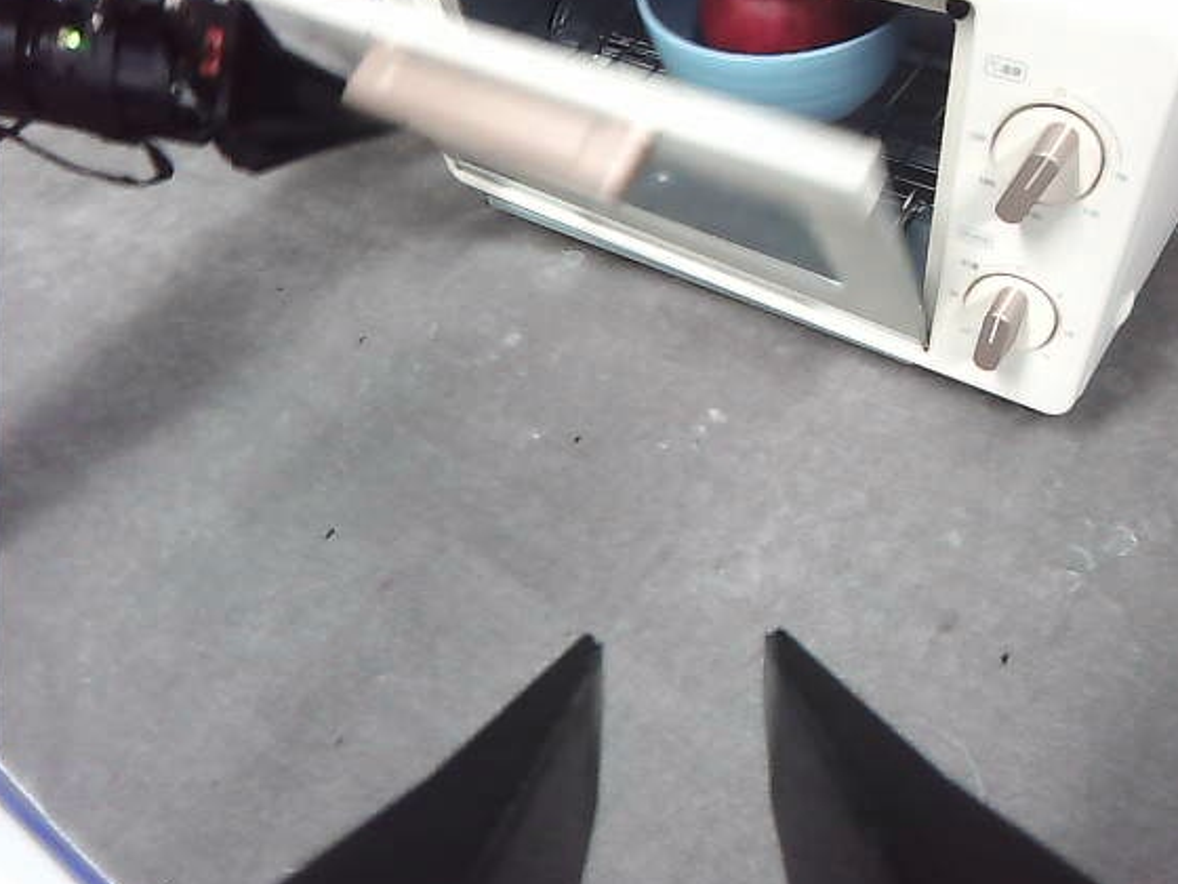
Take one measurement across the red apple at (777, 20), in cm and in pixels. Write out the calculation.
Physical size ≈ 6.4 cm
Edges: (700, 3), (848, 36)
Size in the image = sqrt((848 - 700)^2 + (36 - 3)^2) = 152 px
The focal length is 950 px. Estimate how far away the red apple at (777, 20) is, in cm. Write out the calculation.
Distance = focal length * physical size / size in the image = 950 * 6.4 / 152 = 40.0 cm
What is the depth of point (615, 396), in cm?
47.1
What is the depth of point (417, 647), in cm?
40.2
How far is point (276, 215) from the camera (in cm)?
58.5
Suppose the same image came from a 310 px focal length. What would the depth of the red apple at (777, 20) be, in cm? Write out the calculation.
Distance = focal length * physical size / size in the image = 310 * 6.4 / 152 = 13.1 cm
